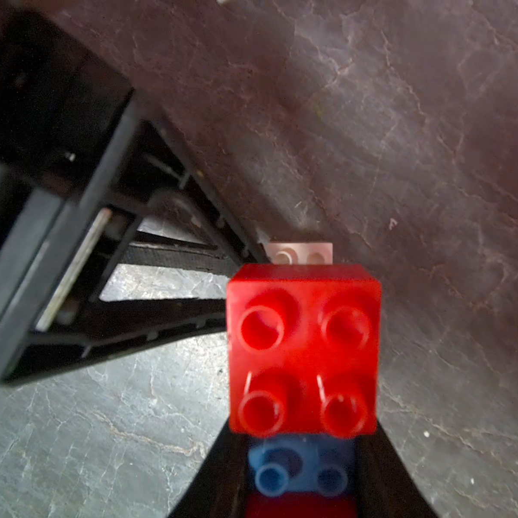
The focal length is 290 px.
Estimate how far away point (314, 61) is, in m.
0.151
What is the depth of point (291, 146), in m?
0.154
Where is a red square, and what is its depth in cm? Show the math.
Location: (304, 314)
Edge pixels: (228, 350), (378, 351)
Apparent span = √((378 − 228)² + (351 − 350)²) = 150 px
True span ≈ 3.1 cm
Depth = focal length × true span / apparent span = 290 × 3.1 / 150 = 6.0 cm
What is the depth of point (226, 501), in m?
0.061
